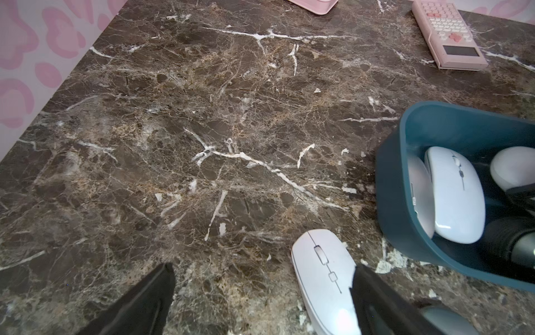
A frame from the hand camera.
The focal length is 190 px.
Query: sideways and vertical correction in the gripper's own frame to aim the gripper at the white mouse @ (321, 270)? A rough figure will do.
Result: Move the gripper 6 centimetres to the right and 7 centimetres down.
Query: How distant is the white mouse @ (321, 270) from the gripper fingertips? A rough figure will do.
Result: 10 centimetres away.
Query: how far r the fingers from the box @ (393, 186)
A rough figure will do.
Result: Something like 16 centimetres.
